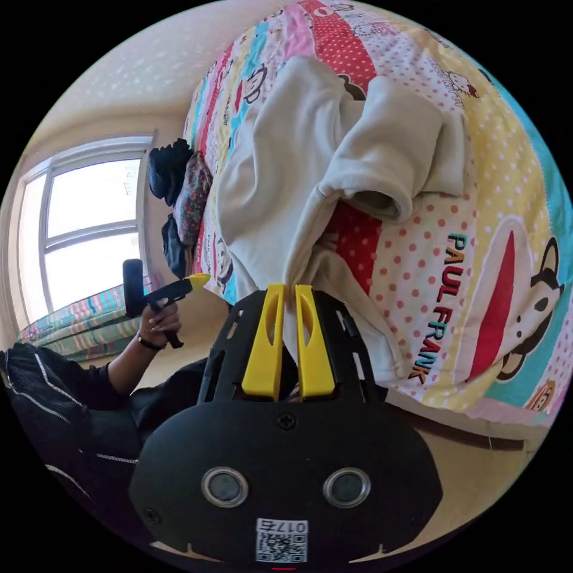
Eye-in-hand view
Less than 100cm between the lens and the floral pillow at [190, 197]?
Yes
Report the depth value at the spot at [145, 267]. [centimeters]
138.2cm or so.
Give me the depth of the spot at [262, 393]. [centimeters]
I'd say 5.8cm.
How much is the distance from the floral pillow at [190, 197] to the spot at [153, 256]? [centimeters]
Around 128.2cm, point to point.
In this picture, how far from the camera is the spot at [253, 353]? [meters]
Roughly 0.072m from the viewpoint.
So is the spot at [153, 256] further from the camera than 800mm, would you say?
Yes
